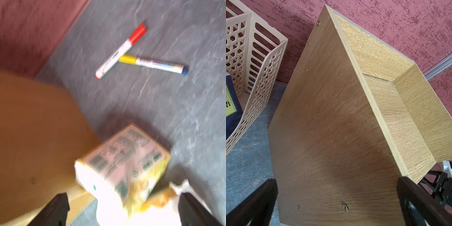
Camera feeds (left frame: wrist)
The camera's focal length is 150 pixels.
**Question:** Determine whether the gripper is lined up with the pale pack seen at x=123, y=163 to a tolerance of 4.1 centimetres.
**Answer:** no

